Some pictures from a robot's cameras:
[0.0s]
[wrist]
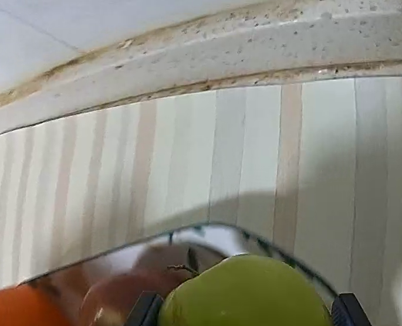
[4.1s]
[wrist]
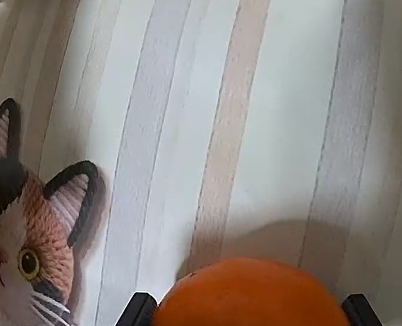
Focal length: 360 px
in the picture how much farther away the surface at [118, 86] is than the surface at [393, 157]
Approx. 4 cm.
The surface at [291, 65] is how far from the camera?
Approx. 13 cm.
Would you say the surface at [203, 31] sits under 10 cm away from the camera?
No.
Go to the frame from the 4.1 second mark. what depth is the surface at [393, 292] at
Approx. 11 cm.
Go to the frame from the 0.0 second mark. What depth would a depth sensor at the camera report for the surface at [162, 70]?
Approx. 20 cm.
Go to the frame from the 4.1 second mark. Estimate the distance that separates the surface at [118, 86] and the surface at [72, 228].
Approx. 7 cm.
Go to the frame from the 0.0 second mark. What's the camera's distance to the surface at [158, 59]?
Approx. 19 cm.
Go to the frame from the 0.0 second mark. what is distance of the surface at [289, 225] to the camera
Approx. 16 cm.
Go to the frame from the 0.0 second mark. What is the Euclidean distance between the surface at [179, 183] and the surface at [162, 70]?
Approx. 6 cm.
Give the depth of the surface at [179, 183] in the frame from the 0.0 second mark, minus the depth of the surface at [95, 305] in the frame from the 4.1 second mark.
5 cm.
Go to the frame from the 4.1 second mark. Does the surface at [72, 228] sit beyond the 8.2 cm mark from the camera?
Yes.
